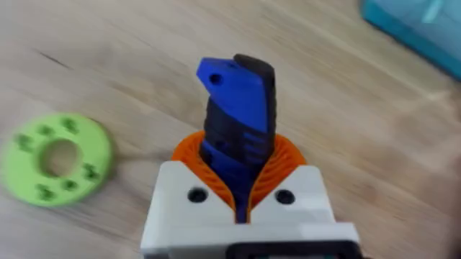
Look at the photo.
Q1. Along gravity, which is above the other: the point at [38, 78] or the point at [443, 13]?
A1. The point at [443, 13].

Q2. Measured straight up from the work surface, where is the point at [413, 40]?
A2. 19 millimeters.

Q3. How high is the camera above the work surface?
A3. 297 millimeters.

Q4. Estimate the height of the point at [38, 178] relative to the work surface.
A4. 23 millimeters.

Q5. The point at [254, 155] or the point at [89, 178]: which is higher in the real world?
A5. The point at [254, 155].

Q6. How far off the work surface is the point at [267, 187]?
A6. 181 millimeters.

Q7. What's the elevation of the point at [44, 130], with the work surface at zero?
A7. 18 millimeters.

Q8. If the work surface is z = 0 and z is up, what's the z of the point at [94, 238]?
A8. 0 millimeters.

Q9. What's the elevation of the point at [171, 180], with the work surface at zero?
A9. 175 millimeters.

